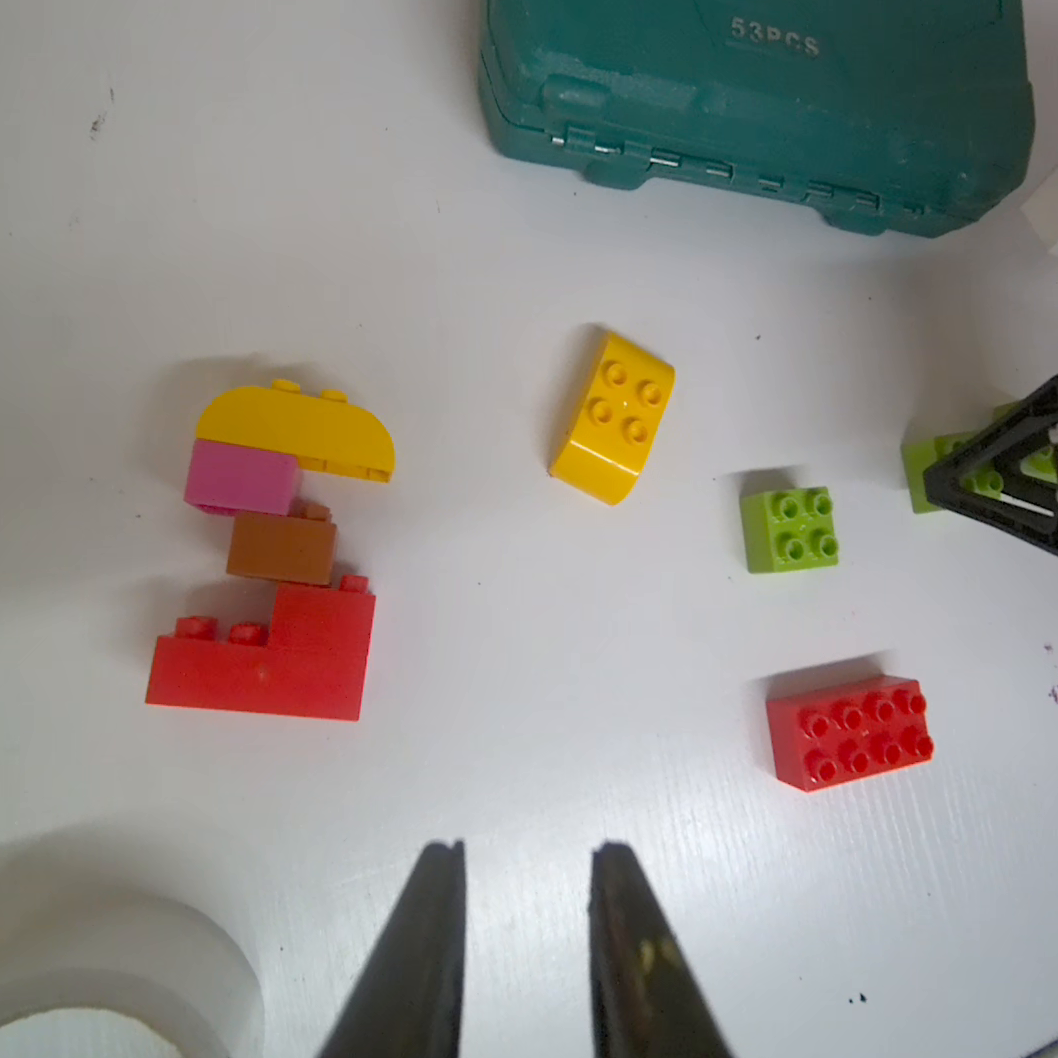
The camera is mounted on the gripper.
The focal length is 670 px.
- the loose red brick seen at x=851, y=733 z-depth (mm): 271
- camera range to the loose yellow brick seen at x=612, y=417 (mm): 260
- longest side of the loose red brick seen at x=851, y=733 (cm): 6.6
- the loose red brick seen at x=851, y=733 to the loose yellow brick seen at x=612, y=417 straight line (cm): 15.4
